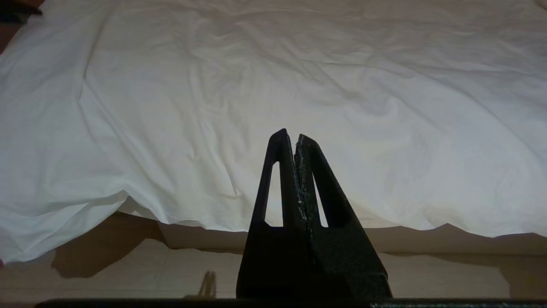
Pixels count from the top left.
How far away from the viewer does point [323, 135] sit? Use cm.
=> It's roughly 42.0 cm from the lens.
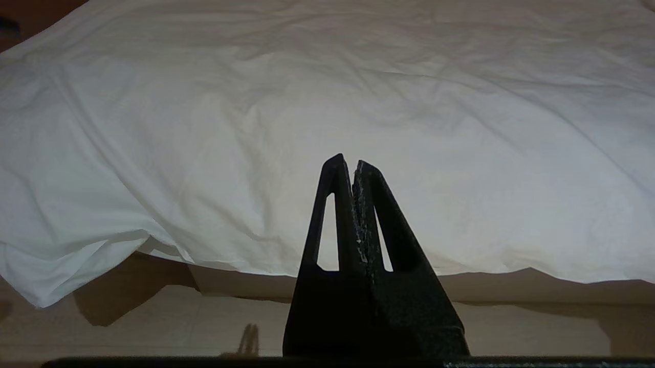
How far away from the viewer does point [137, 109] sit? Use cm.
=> It's roughly 43.2 cm from the lens.
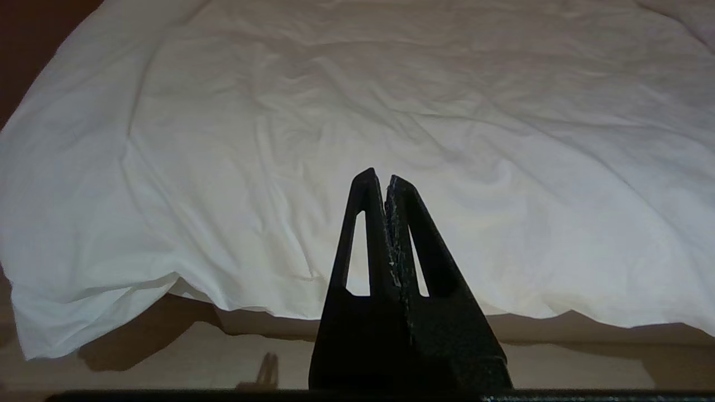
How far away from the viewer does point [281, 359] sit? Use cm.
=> It's roughly 81.7 cm from the lens.
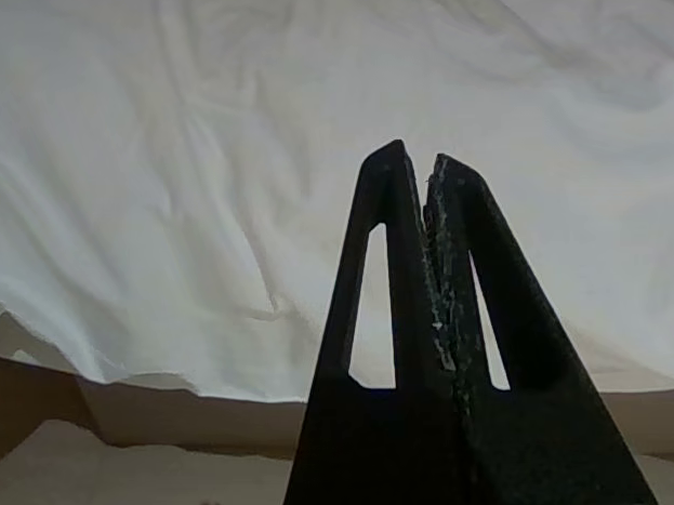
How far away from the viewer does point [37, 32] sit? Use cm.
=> It's roughly 44.1 cm from the lens.
